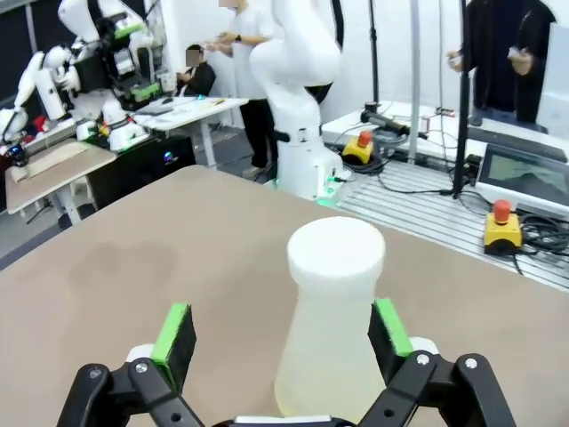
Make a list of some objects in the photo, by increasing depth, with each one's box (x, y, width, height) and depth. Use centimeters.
- translucent white plastic bottle: [275, 217, 110, 206], 17.2 cm
- black computer tower: [88, 137, 108, 72], 166.0 cm

